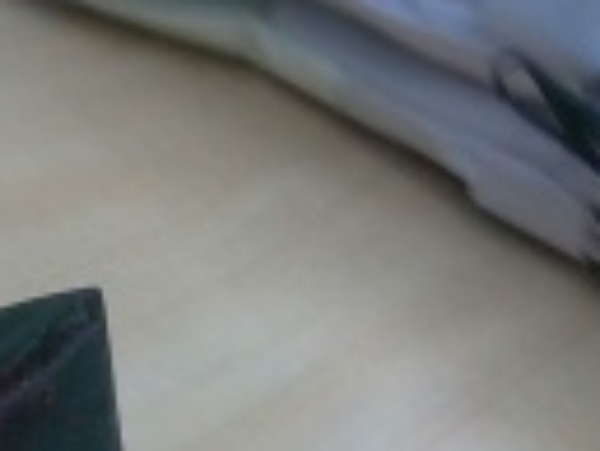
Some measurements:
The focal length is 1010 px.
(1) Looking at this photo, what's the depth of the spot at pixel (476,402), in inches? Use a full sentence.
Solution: The distance from the camera to the spot at pixel (476,402) is 8.0 in.
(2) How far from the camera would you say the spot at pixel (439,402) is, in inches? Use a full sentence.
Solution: From the viewpoint of this photo, the spot at pixel (439,402) is 8.0 in away.
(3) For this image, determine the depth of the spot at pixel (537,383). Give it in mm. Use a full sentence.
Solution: The range from the camera to the spot at pixel (537,383) is 206 mm.
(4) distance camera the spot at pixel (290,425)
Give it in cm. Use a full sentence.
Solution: In this image, the depth of the spot at pixel (290,425) is roughly 20.2 cm.
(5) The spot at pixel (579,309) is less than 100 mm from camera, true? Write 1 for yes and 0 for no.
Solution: 0
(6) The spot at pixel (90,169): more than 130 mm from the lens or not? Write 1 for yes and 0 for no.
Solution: 1
